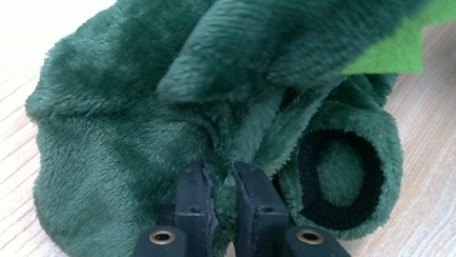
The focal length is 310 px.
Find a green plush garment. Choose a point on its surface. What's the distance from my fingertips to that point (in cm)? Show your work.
Where the fingertips would meet: at (213, 192), depth ≈ 11.4 cm
Green plush garment: at (185, 82), depth ≈ 9.2 cm
Ahead = object depth - fingertip depth = 9.2 - 11.4 = -2.2 cm
Right of the fingertips ≈ -1.0 cm
Down from the fingertips ≈ -3.4 cm
Distance = √(ahead² + right² + down²) = √((-2.2)² + (-1.0)² + (-3.4)²) = 4.2 cm
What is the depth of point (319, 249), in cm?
6.6
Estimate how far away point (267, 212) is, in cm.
7.5
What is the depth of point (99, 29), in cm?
10.0
